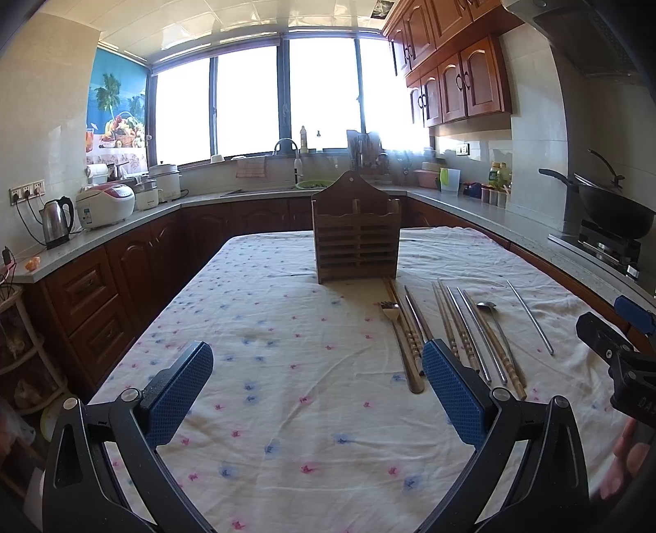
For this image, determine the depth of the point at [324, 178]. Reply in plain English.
From the viewpoint of this photo, the point at [324, 178] is 187.6 cm away.
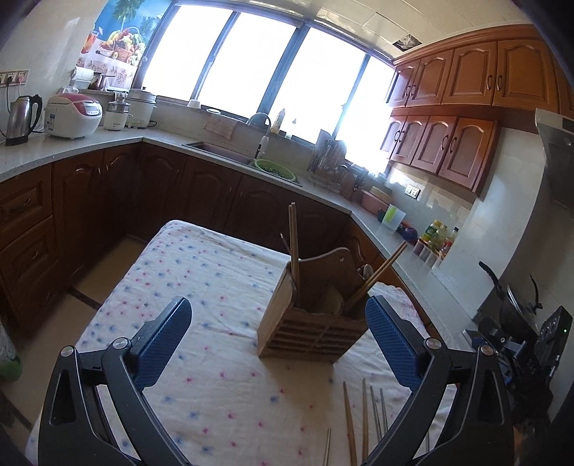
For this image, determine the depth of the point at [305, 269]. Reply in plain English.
From the viewpoint of this photo, the point at [305, 269] is 30.5 cm away.
